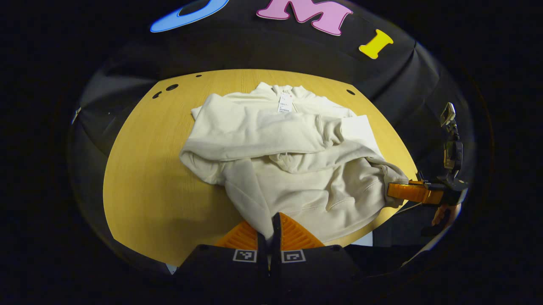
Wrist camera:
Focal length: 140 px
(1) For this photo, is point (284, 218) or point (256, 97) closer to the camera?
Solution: point (284, 218)
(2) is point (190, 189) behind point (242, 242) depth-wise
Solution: yes
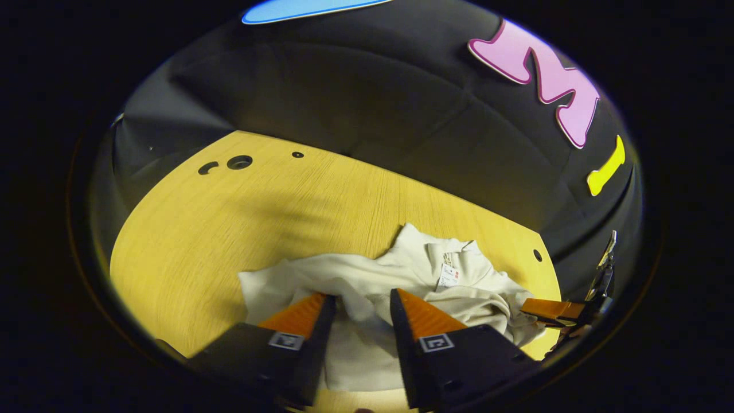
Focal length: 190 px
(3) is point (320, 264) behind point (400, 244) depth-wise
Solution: no
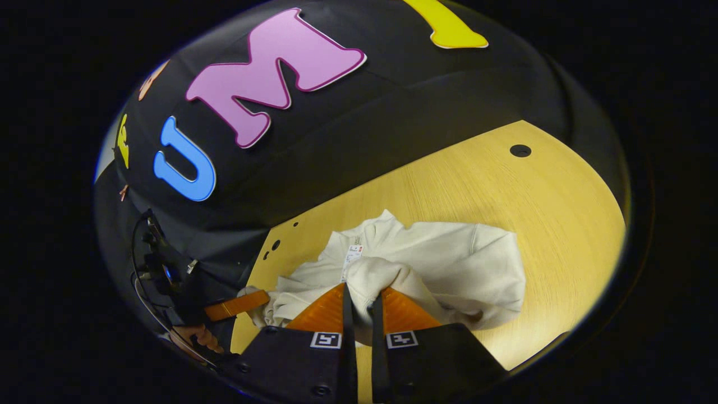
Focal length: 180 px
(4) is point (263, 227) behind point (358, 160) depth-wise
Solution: yes
